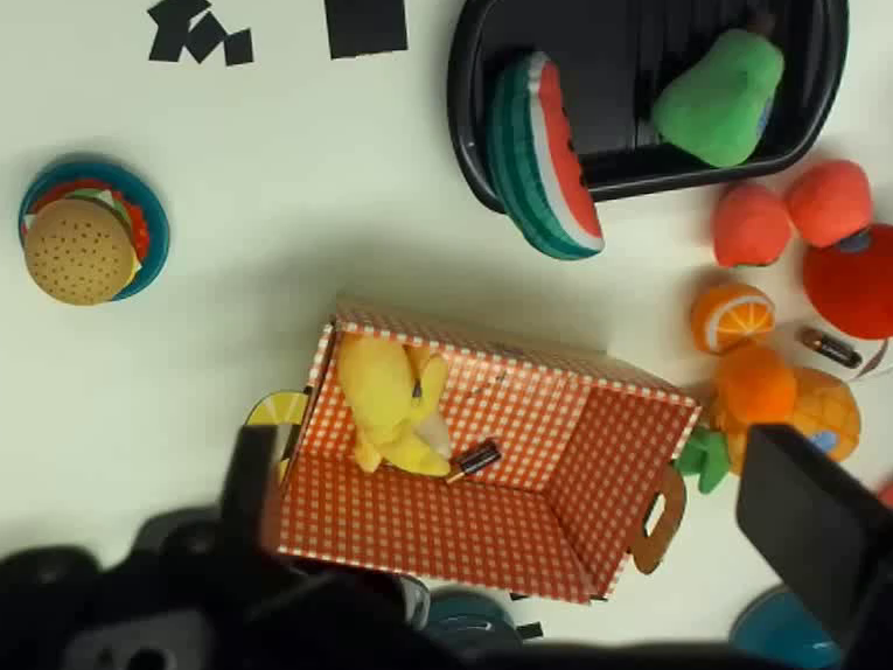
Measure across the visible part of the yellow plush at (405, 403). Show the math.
Physical span ~ 6.3 cm
Endpoints: (349, 405), (437, 403)
Span in pixels = sqrt((437 - 349)**2 + (405 - 403)**2) = 88 px
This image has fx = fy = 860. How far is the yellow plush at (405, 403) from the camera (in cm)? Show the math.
Depth = focal length * physical span / span in pixels = 860 * 6.3 / 88 = 61.6 cm
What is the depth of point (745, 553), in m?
0.77
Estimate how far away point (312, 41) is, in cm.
54.2
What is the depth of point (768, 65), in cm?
52.4
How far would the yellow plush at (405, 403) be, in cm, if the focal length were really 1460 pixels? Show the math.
Depth = focal length * physical span / span in pixels = 1460 * 6.3 / 88 = 104.5 cm
